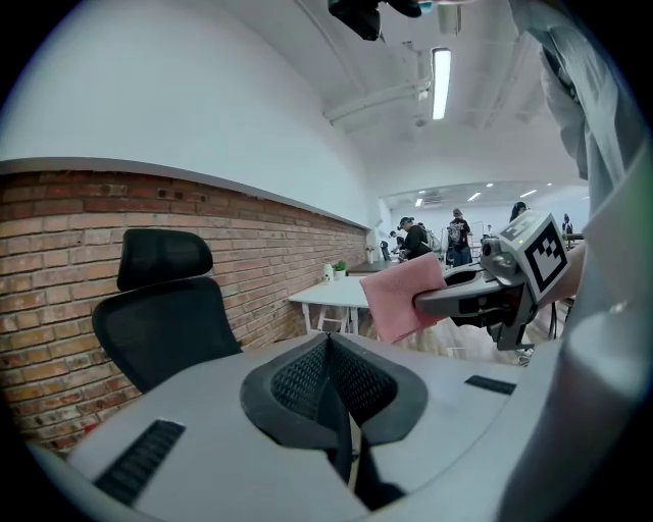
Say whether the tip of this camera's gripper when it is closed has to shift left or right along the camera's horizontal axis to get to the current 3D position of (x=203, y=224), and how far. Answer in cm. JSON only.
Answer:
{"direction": "left", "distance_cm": 60.4}

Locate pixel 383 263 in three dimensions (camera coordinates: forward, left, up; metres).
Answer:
(2.762, -1.046, -0.101)

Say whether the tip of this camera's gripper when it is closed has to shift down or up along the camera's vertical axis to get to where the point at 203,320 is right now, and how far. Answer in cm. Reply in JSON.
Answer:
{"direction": "down", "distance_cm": 20.5}

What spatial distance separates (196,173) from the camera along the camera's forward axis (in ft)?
1.564

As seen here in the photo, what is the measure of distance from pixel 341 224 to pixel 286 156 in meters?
1.311

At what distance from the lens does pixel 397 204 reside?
4503 mm

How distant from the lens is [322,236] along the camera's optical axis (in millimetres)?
1662

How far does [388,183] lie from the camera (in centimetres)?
309.8

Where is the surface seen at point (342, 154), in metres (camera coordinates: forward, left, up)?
(1.977, -0.225, 1.501)

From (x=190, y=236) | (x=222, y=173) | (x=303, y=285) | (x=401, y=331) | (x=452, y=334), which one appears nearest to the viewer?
(x=401, y=331)

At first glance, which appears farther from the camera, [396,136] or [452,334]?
[396,136]

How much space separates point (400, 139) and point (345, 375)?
3.958 m

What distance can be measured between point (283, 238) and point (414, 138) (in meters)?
3.502

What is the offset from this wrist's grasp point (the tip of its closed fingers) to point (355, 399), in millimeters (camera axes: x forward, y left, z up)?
(-40, -9, -29)

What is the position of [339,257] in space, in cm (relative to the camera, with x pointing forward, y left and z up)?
(200.2, -16.3, 0.9)

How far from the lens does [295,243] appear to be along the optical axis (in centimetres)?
124.2

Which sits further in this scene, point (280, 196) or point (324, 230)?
point (324, 230)

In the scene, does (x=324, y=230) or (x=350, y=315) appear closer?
(x=350, y=315)

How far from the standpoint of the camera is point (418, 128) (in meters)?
2.229

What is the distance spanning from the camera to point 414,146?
2.547 meters

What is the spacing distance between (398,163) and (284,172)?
9.925 ft

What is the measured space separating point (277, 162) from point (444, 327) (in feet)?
8.345

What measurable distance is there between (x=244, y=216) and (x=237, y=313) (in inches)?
21.90

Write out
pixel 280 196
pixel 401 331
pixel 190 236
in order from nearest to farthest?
pixel 401 331
pixel 190 236
pixel 280 196

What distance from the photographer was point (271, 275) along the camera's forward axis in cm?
99.7

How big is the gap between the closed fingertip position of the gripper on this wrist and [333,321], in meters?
1.023

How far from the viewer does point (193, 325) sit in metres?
0.460
